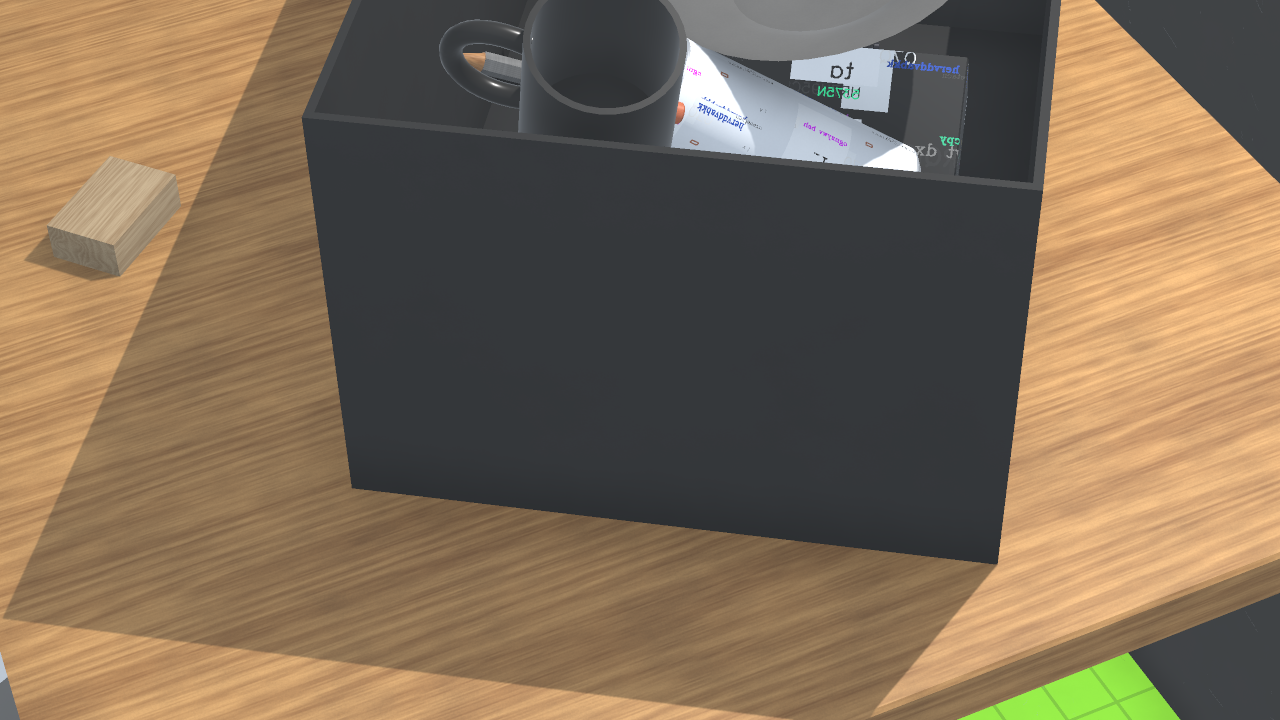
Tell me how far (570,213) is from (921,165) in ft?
0.85

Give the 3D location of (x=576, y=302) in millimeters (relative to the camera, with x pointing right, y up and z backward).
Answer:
(-27, 24, -1093)

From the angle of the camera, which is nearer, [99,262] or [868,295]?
[868,295]

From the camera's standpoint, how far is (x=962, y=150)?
136.8 cm

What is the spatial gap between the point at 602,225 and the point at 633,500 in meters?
0.16

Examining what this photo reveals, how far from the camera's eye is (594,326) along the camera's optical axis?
1101mm

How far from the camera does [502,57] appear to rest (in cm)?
113.6

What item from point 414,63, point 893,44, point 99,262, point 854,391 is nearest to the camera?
point 854,391

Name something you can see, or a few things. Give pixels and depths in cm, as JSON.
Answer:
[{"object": "block", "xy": [114, 216], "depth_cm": 131.1}]

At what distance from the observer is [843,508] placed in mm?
1153

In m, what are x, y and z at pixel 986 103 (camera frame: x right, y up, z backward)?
(0.188, 0.139, -1.396)

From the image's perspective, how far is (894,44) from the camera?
1435mm

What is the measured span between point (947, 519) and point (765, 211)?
7.44 inches

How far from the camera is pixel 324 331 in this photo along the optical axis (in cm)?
127.8

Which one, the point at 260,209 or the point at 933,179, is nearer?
the point at 933,179

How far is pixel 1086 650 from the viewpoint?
1.14 m

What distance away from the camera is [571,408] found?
3.735 feet

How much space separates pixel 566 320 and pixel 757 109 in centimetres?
15.2
